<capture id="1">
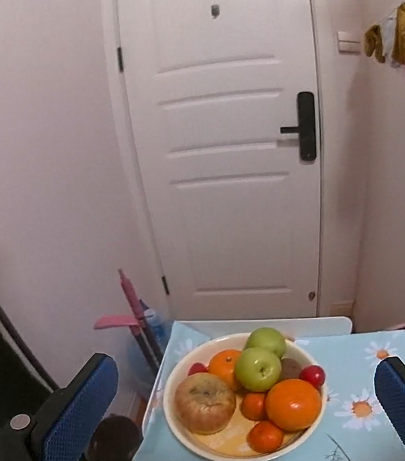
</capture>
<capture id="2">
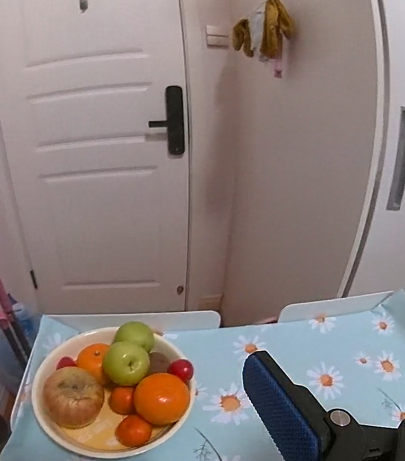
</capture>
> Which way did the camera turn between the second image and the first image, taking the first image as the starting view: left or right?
Right
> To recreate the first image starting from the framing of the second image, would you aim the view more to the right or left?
Left
